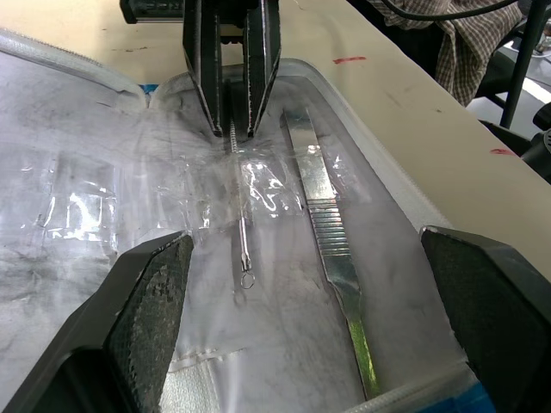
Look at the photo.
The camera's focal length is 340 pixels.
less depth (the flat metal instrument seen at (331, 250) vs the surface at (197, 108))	The flat metal instrument seen at (331, 250)
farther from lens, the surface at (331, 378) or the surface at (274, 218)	The surface at (274, 218)
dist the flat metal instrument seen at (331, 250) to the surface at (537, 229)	75 millimeters
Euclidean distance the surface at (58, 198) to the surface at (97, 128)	38 millimeters
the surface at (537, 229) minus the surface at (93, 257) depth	22 millimeters
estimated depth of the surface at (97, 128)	128 millimeters
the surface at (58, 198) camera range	101 millimeters
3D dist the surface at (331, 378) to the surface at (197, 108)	116 millimeters
